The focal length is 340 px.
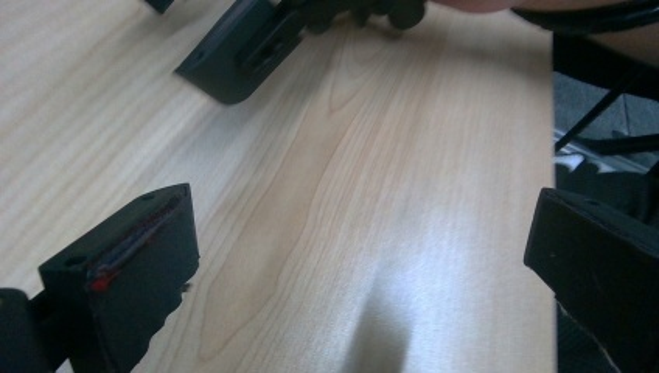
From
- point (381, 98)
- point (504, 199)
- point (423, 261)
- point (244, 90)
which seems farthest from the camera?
point (381, 98)

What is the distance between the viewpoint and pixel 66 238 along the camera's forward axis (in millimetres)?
124

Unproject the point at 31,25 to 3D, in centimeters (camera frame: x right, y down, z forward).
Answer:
(-15.6, -8.5, 17.6)

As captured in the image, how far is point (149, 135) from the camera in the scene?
0.504ft

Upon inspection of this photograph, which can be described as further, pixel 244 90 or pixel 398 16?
pixel 398 16

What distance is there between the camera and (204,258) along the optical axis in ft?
0.43

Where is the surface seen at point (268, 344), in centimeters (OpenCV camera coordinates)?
(-2.2, 5.5, 11.8)

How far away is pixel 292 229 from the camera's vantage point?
14.2 cm

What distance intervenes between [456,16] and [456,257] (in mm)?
194

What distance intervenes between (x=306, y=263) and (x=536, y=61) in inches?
8.86

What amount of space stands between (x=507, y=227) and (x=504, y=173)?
3.3 cm

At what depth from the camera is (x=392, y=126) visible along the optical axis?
0.18 metres

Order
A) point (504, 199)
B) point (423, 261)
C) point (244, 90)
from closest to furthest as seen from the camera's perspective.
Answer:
point (244, 90) → point (423, 261) → point (504, 199)

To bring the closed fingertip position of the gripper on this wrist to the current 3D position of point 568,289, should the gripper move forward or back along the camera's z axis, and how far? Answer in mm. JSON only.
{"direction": "back", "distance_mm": 35}

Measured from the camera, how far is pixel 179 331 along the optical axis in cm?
11.5

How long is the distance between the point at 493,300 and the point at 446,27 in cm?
19.2

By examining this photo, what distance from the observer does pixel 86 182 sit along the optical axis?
13.7 centimetres

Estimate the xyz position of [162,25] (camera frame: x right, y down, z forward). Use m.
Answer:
(-0.097, -0.093, 0.194)

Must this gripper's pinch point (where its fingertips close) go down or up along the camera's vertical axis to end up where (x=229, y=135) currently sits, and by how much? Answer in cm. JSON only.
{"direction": "up", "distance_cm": 3.2}

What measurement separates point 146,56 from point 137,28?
0.02 metres

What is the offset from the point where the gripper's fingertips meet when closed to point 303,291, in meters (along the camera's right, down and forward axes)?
(-0.020, 0.033, 0.016)

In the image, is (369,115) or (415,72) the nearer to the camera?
(369,115)

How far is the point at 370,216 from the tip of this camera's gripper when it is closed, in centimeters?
4.0

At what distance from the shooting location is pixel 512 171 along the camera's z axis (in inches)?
7.13

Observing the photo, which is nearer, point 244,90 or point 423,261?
point 244,90

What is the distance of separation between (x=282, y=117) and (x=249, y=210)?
5.5 centimetres

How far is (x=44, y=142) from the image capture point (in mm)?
143
